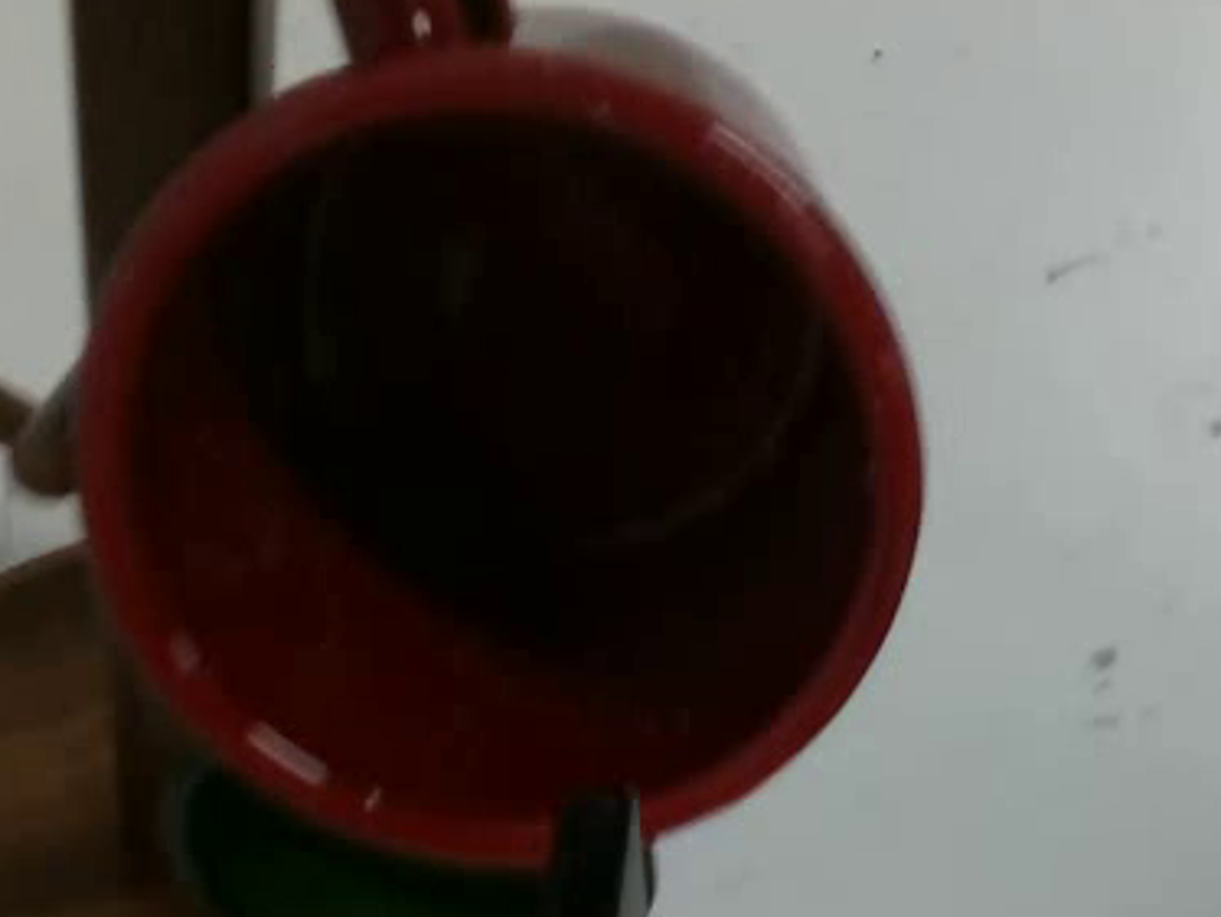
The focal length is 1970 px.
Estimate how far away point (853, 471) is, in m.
0.256
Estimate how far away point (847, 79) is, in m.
0.639
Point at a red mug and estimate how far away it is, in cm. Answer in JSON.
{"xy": [501, 425], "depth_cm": 31.6}
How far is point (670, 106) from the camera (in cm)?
21.1
